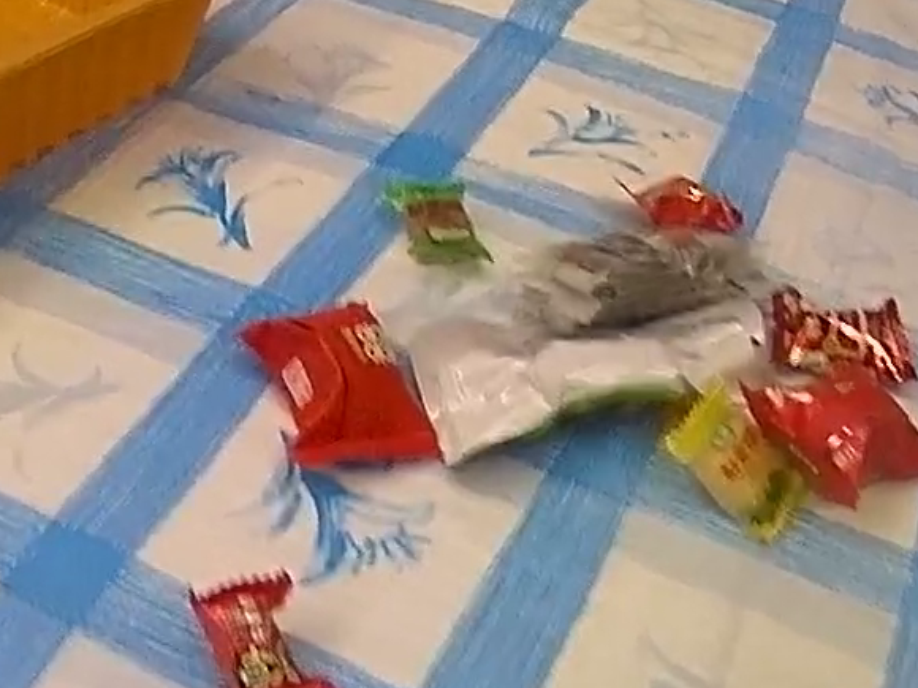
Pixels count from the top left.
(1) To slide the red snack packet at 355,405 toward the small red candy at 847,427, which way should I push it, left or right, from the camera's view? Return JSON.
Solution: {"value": "right"}
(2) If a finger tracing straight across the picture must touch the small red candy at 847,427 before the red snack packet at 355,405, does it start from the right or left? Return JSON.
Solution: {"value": "right"}
